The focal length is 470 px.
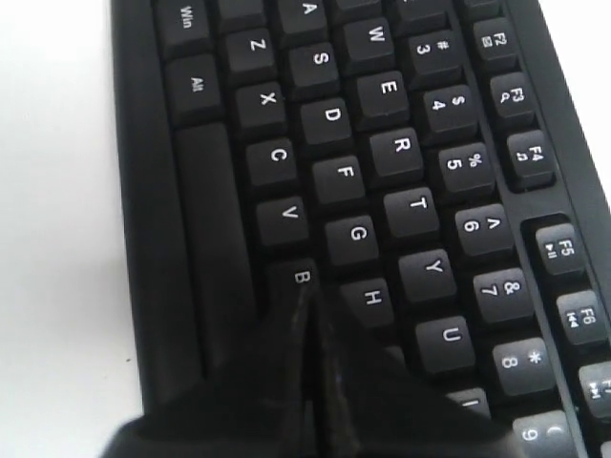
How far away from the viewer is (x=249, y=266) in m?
0.140

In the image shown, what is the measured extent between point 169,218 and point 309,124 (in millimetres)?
52

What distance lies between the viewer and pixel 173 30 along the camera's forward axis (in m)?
0.157

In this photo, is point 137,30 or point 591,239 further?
point 137,30

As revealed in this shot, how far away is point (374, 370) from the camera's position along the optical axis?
0.245ft

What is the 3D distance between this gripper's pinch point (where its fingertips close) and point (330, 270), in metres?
0.025

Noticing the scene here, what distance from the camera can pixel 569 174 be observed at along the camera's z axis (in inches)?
5.63

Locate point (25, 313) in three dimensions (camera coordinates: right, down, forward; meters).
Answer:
(-0.092, 0.034, 0.157)

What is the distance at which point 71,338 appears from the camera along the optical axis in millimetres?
155

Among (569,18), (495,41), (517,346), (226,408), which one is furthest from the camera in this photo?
(569,18)

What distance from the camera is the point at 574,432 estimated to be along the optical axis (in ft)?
0.418

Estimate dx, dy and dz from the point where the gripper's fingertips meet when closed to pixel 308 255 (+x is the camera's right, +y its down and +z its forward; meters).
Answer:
(0.000, -0.020, 0.020)

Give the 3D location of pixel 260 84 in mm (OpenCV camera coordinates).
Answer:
(-14, -41, 153)

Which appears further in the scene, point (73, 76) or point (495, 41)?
point (73, 76)

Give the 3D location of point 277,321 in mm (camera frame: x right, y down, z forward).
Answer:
(-5, 22, 93)

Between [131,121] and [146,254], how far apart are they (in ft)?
0.146

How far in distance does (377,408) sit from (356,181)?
3.49 inches

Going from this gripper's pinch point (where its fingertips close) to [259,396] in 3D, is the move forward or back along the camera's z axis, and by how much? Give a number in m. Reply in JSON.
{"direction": "back", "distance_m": 0.055}

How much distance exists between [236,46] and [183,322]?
0.089 m

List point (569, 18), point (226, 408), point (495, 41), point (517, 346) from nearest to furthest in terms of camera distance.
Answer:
point (226, 408), point (517, 346), point (495, 41), point (569, 18)

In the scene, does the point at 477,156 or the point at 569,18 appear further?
the point at 569,18

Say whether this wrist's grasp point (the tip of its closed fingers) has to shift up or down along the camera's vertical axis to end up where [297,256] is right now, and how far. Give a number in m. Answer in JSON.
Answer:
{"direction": "up", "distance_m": 0.020}

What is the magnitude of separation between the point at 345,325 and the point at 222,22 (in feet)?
0.368

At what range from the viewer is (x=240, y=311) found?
0.449ft

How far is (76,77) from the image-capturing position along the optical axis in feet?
0.569

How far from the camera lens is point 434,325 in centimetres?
13.3

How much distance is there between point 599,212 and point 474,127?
44mm
